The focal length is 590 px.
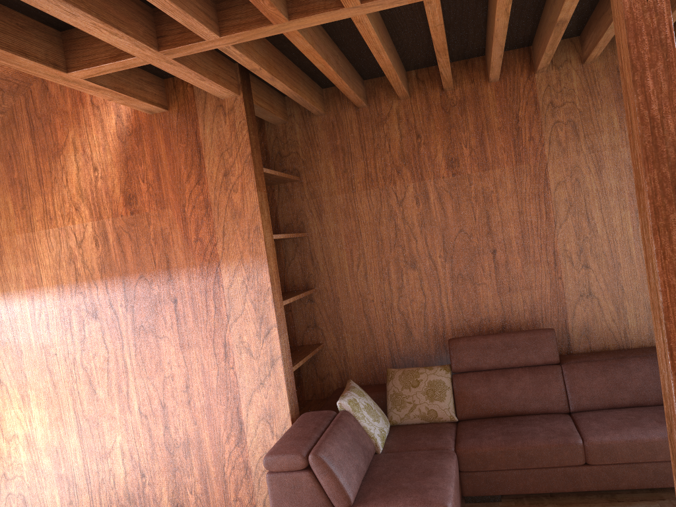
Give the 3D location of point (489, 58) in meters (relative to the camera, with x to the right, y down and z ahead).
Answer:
(0.79, -1.10, 3.25)

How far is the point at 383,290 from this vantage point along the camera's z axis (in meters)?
3.87

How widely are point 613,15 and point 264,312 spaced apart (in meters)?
2.79

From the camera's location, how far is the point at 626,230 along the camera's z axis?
3531mm

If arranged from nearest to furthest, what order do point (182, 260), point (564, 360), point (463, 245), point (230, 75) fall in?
point (230, 75) < point (182, 260) < point (564, 360) < point (463, 245)

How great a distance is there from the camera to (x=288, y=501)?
2583 millimetres

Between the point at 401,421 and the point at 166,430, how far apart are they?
1.36 meters

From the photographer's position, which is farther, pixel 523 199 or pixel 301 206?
pixel 301 206

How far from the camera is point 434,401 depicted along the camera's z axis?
3444 millimetres

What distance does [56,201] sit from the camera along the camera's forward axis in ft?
11.1

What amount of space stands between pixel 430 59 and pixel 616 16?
10.6 feet

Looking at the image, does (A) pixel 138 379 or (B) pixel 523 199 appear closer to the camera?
(A) pixel 138 379

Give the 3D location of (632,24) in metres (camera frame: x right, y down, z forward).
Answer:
(0.23, -0.19, 0.47)

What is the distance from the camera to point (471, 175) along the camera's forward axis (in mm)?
3707

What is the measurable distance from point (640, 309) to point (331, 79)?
2.29 m

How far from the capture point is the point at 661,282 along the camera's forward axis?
1.58ft

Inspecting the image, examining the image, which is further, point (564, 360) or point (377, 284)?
point (377, 284)

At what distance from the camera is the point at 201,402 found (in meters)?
3.27

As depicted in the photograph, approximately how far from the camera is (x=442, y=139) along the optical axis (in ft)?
12.2

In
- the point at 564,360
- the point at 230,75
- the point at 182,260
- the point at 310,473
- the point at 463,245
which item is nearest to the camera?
the point at 310,473

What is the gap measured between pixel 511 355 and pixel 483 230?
0.80 meters

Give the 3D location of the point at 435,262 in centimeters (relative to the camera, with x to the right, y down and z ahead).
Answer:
(57, 4, 379)

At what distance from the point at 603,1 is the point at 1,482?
4.35 m
